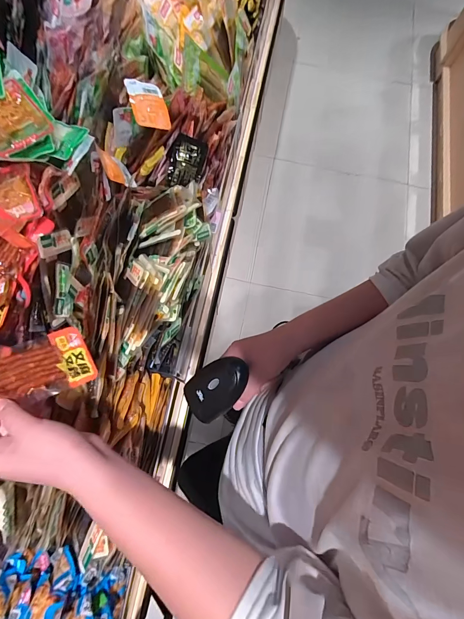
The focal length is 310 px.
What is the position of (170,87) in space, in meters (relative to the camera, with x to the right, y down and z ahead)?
(-0.133, -0.480, 0.670)

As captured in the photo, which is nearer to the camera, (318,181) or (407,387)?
(407,387)

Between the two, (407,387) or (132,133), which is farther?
(132,133)

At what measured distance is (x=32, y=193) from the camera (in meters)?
0.467

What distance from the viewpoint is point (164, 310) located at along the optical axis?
53.1 cm

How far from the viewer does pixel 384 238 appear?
2034 millimetres

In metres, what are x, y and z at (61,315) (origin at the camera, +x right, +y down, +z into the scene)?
(-0.270, 0.010, 0.491)

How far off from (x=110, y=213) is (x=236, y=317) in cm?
106.4

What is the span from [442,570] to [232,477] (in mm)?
414

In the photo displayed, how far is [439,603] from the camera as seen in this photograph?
0.160 meters

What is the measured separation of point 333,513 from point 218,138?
0.674 meters

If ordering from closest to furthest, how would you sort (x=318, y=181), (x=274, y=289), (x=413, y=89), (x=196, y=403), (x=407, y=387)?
(x=407, y=387)
(x=196, y=403)
(x=274, y=289)
(x=318, y=181)
(x=413, y=89)

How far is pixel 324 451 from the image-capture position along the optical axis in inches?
12.29

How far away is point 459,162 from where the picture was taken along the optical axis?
154.4cm

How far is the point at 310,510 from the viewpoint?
0.320 meters

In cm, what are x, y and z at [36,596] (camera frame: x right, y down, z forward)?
(-27.9, 40.9, 44.2)

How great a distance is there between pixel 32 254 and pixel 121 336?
18.3 cm

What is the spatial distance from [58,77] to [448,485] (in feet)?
2.415

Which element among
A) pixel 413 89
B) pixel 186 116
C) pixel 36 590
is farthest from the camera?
pixel 413 89

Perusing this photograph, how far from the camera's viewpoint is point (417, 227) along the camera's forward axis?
2.054 meters

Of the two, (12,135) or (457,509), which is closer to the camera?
(457,509)

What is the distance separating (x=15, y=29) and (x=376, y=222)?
1.975m

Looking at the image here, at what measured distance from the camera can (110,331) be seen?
517 millimetres
